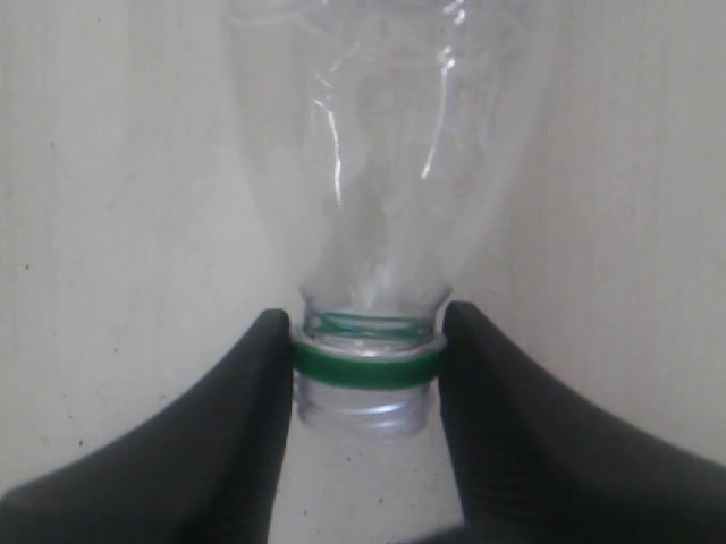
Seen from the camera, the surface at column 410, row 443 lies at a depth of 153 mm.
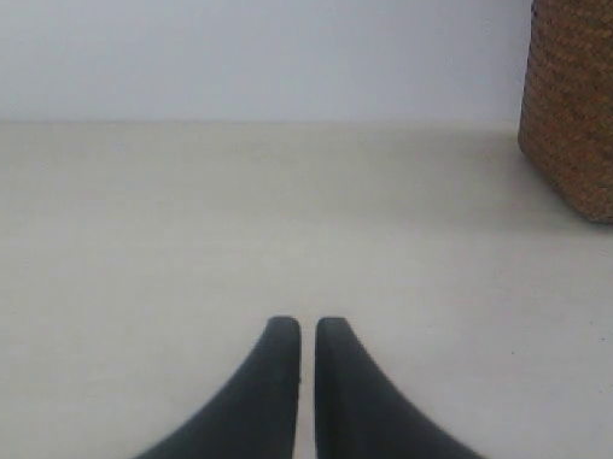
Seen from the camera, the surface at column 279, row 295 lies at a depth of 417 mm.
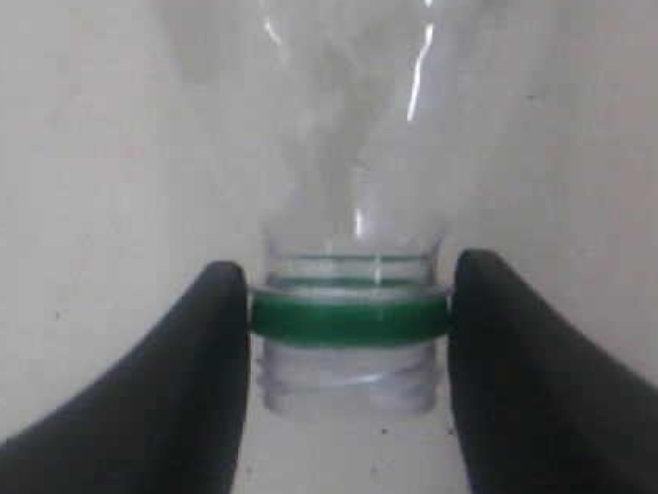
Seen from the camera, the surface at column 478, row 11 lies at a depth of 148 mm.
